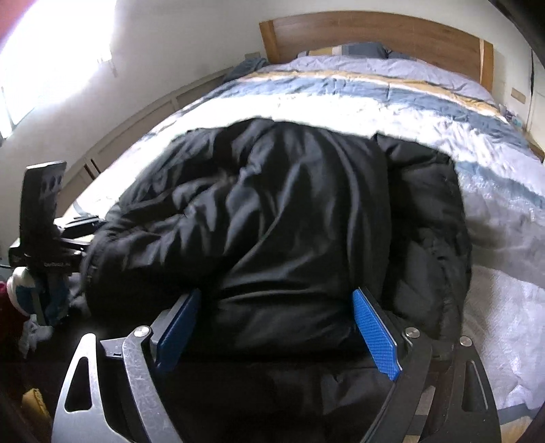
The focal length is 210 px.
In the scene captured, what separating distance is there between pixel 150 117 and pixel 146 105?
0.104 metres

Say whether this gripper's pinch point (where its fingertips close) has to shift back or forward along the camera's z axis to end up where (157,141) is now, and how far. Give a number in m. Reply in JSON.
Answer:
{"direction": "forward", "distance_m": 0.492}

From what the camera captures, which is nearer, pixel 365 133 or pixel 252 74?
pixel 365 133

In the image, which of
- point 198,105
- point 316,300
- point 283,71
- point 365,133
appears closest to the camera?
point 316,300

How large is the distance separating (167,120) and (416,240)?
3.388 ft

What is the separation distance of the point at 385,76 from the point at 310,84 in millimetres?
505

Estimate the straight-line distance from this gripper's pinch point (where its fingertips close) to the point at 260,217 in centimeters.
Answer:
4.7

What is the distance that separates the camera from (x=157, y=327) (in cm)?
7.2

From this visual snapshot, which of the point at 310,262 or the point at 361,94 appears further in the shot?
the point at 361,94

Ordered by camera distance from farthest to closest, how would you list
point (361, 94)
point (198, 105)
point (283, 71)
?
point (283, 71)
point (198, 105)
point (361, 94)

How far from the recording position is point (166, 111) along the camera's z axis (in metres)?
1.209

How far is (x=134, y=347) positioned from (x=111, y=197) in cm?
56.9

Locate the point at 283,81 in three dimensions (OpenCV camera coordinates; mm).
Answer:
(34, -725, 830)

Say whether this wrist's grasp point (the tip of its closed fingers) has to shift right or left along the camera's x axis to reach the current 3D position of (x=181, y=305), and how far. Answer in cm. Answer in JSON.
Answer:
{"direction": "left", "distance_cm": 4.7}

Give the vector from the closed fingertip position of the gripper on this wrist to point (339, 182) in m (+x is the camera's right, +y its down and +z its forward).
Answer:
(0.042, -0.071, 0.010)

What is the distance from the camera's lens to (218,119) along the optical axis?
0.614 m

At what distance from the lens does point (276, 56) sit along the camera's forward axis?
1238 millimetres

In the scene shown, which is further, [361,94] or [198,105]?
[198,105]

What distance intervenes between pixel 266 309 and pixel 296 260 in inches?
1.27

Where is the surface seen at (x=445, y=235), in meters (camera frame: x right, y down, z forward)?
(0.134, 0.003, 0.127)

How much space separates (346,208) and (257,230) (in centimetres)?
6.1

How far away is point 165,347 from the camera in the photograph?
0.065 meters

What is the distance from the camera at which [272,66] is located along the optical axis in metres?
1.142

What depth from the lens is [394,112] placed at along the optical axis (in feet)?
1.481

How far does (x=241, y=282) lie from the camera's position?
113 millimetres

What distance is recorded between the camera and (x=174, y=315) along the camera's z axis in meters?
0.083

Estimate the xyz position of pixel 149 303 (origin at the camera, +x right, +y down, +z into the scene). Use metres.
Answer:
(-0.084, 0.047, 0.116)
